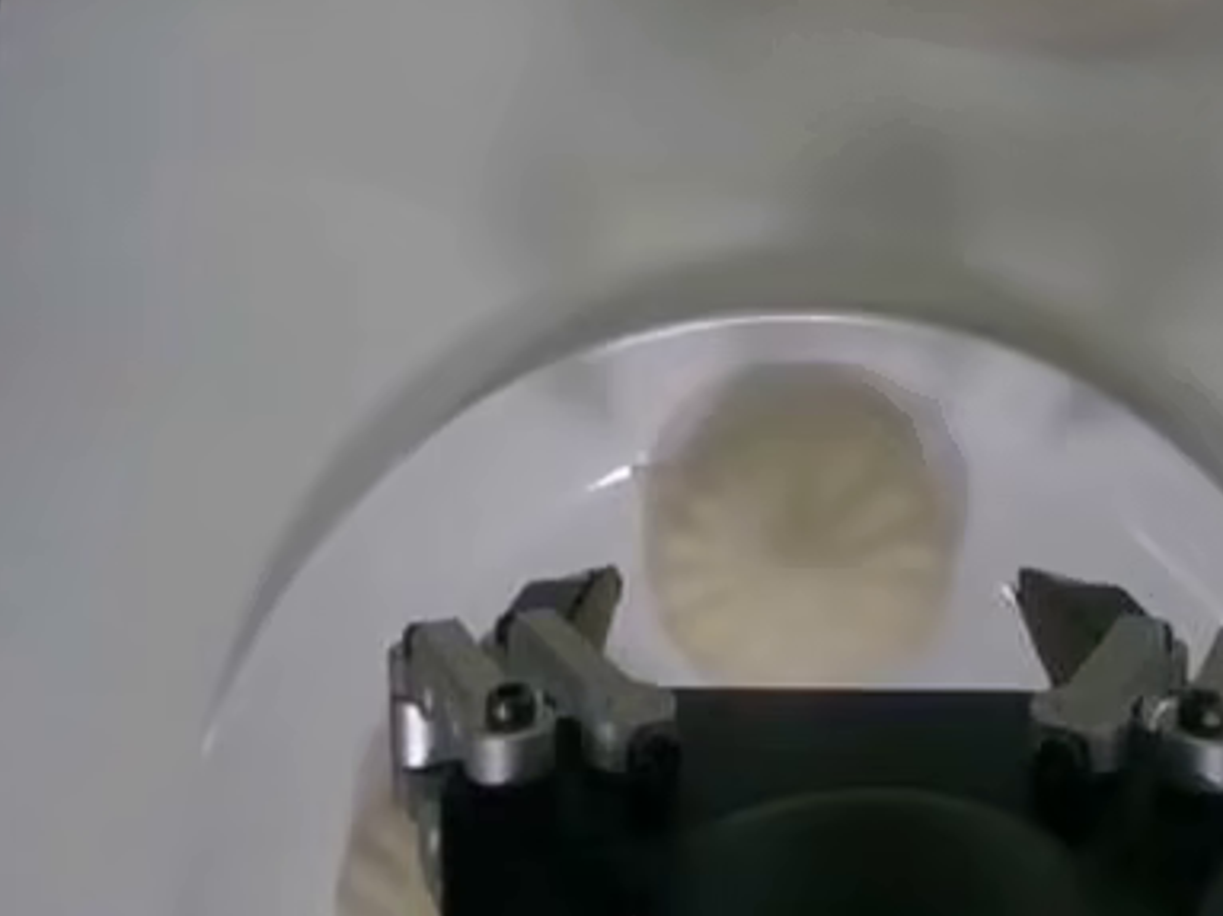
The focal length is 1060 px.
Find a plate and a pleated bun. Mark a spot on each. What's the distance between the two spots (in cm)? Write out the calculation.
Plate: at (349, 582), depth ≈ 27.7 cm
Pleated bun: at (803, 502), depth ≈ 29.2 cm
Difference in the image plane ≈ 12.1 cm
Depth difference = 29.2 − 27.7 = 1.5 cm
Distance = √(difference in the image plane² + depth difference²) = √(12.1² + 1.5²) = 12.2 cm
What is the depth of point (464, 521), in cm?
28.3
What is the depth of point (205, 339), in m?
0.299
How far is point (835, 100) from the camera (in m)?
0.318
